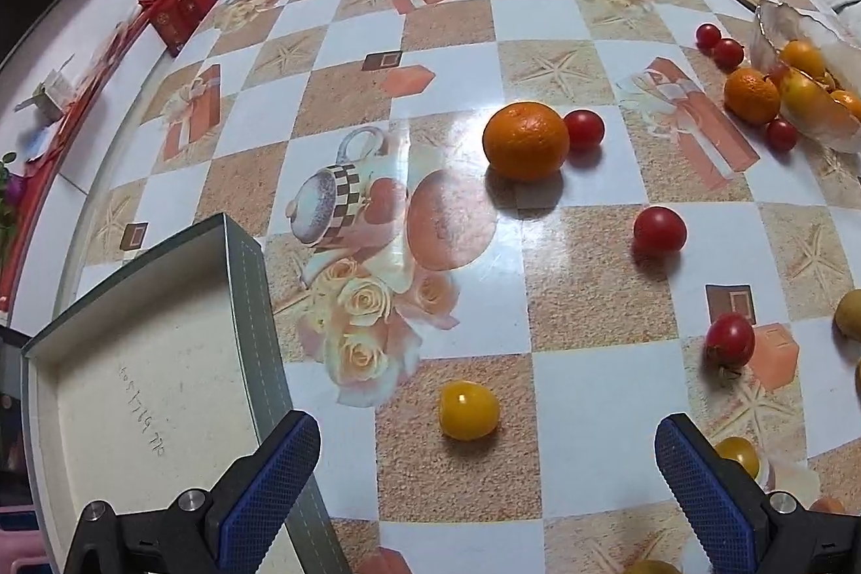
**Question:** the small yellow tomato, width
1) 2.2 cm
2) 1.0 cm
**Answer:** 1

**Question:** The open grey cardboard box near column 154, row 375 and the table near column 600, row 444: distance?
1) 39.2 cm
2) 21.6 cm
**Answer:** 2

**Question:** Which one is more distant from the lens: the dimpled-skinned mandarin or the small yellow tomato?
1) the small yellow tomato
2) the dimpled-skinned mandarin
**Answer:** 2

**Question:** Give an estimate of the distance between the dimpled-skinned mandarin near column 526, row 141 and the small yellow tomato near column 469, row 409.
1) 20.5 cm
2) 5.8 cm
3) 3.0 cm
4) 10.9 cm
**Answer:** 4

